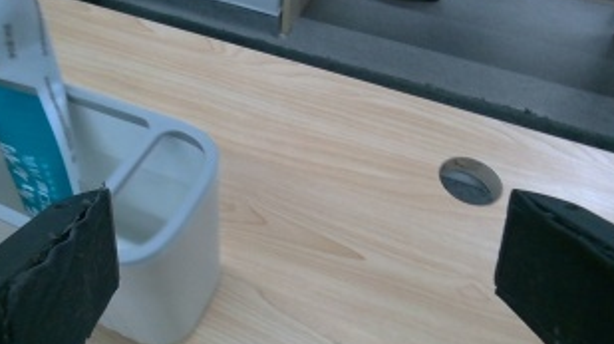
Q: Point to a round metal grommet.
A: [469, 179]
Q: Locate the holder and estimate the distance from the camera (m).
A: [179, 239], 0.177 m
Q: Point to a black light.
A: I'd need a view that shows the black light, and this one doesn't.
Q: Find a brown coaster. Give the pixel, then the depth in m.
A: This photo doesn't show any brown coaster.
